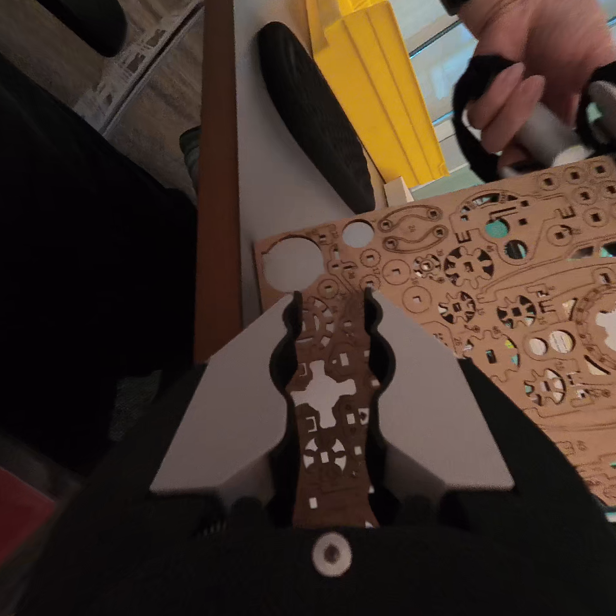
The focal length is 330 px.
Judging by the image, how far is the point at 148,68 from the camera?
1.959 feet

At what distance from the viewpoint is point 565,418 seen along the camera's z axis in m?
0.123

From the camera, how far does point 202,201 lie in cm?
19.6

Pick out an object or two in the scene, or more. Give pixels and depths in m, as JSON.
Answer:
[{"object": "white table", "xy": [250, 149], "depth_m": 0.212}, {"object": "yellow plastic bin", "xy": [370, 67], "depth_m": 0.429}]

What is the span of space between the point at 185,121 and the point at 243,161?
1.393 metres

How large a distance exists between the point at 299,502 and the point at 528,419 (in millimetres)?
94

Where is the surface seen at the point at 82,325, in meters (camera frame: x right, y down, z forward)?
(-0.141, 0.012, 0.224)

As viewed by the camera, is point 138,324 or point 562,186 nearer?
point 562,186

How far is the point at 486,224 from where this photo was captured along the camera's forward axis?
15.5 cm

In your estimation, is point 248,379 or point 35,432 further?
point 35,432

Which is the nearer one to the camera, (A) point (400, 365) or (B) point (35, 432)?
(A) point (400, 365)

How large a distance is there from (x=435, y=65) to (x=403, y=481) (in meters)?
3.647

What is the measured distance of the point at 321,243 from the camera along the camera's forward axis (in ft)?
0.540

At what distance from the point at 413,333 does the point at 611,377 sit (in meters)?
0.095

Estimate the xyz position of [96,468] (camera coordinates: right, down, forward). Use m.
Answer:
(-0.042, 0.032, 0.069)

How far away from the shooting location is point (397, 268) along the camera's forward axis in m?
0.157

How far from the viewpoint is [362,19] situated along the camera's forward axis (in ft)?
1.263

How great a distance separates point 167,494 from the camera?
0.064m
